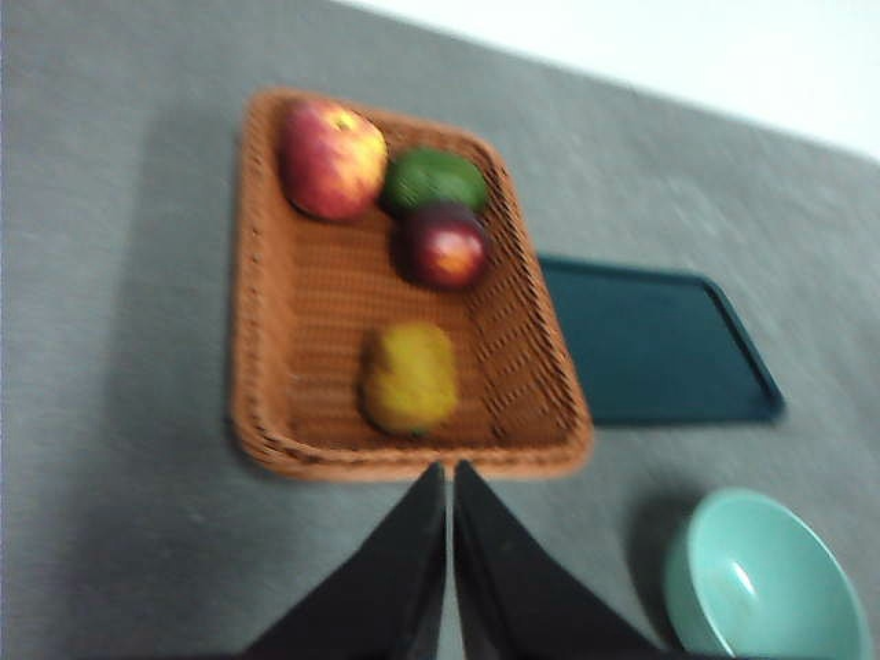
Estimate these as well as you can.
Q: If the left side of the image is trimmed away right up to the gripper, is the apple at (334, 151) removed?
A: yes
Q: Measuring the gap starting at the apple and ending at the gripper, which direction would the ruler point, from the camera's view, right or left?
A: right
